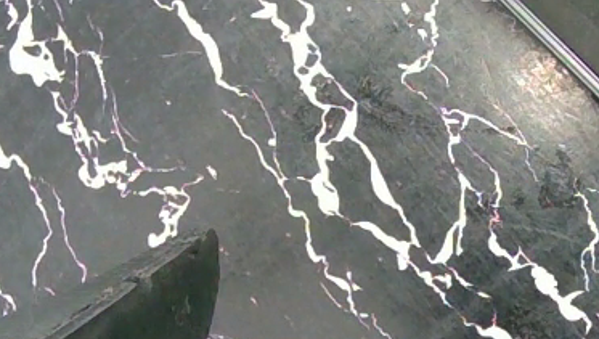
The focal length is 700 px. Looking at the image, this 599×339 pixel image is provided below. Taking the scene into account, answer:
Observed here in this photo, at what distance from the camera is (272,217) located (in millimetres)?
351

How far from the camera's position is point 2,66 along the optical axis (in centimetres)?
42.9

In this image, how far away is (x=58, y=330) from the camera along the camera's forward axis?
0.318ft

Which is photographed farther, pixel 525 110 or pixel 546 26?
pixel 525 110

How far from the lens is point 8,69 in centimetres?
42.7

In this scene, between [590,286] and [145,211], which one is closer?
[590,286]

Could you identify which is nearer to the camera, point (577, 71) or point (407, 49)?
point (577, 71)

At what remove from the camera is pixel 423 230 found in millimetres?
315

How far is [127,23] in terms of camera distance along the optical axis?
389 mm

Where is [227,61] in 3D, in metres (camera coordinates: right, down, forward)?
(-0.034, -0.054, 0.362)

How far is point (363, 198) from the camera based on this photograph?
329mm

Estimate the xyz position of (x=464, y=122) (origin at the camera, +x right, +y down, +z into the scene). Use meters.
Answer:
(0.075, -0.021, 0.306)

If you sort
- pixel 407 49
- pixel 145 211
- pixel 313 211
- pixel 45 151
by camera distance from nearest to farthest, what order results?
pixel 407 49 → pixel 313 211 → pixel 145 211 → pixel 45 151

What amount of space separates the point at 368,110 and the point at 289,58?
4.9 centimetres

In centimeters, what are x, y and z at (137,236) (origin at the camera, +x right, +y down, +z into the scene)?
(-8.3, 3.5, 38.8)

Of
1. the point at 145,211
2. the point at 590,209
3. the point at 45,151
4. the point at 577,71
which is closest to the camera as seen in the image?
the point at 577,71

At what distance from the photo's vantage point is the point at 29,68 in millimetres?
420

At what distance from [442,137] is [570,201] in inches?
2.53

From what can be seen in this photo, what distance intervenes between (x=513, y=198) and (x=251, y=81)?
0.143 metres

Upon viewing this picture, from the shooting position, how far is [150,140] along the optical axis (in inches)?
15.09

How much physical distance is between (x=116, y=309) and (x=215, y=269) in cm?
5.4

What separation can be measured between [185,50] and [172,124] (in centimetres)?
3.9

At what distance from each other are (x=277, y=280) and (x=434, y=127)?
10.9 cm
